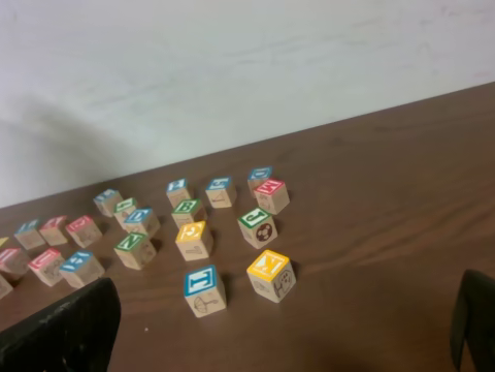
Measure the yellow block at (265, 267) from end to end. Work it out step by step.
Physical size ≈ 2.8 cm
Edge pixels: (257, 276), (279, 254)
Apparent size = √((279 − 257)² + (276 − 254)²) = 31 px
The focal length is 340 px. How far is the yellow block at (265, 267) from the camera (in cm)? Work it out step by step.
Distance = focal length × physical size ÷ apparent size = 340 × 2.8 ÷ 31 = 30.7 cm
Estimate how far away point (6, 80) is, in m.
0.541
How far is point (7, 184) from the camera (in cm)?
63.3
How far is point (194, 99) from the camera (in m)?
0.583
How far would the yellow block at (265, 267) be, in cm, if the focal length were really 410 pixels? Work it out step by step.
Distance = focal length × physical size ÷ apparent size = 410 × 2.8 ÷ 31 = 37.0 cm
